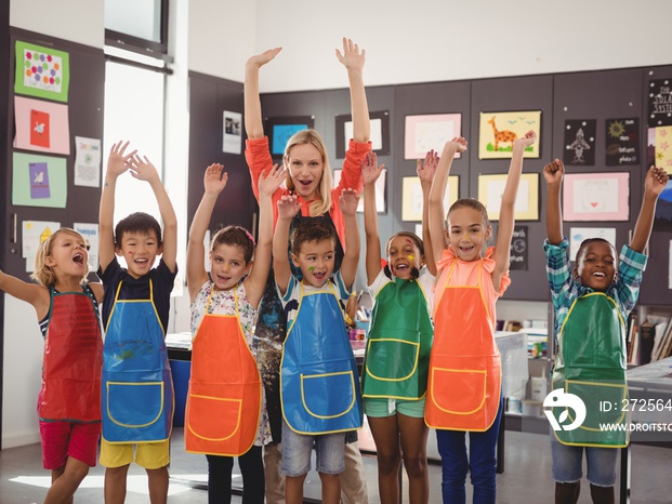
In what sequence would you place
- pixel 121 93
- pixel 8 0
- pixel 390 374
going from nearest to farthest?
pixel 390 374, pixel 8 0, pixel 121 93

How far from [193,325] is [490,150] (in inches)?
138

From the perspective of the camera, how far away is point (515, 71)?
5.93 meters

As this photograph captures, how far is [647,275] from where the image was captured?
5.49 m

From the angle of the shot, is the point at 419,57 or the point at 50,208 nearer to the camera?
the point at 50,208

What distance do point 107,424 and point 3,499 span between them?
133 centimetres

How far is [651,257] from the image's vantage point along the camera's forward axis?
17.9ft

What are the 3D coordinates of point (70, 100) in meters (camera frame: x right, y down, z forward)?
(-1.58, -0.91, 5.28)

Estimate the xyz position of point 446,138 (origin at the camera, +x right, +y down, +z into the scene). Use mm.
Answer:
(764, -782, 6090)

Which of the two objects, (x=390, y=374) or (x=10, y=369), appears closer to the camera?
(x=390, y=374)

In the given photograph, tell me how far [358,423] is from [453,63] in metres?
3.89

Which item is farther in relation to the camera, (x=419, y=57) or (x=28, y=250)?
(x=419, y=57)

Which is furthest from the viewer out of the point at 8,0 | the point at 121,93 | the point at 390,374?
the point at 121,93

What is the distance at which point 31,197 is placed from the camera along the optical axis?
5.06 metres

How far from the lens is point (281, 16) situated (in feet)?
22.5

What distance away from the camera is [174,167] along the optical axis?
253 inches

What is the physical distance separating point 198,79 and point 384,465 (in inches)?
163

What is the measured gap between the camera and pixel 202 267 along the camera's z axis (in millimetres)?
2957

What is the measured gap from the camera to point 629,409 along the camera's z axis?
8.78 ft

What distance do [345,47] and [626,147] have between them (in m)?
3.09

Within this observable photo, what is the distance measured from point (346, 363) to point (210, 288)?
1.75 feet

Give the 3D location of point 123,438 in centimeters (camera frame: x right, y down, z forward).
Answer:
(-71, 62, 296)

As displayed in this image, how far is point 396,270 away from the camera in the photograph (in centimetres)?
298
